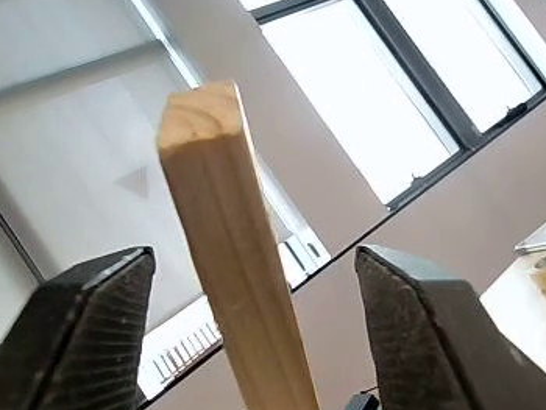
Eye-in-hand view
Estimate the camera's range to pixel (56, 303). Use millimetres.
68 millimetres
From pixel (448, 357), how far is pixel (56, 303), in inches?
2 inches
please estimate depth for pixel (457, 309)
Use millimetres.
68 millimetres
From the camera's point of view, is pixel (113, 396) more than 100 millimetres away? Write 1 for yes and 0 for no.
0
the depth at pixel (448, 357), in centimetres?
6 centimetres
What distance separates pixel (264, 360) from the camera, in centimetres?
10 centimetres
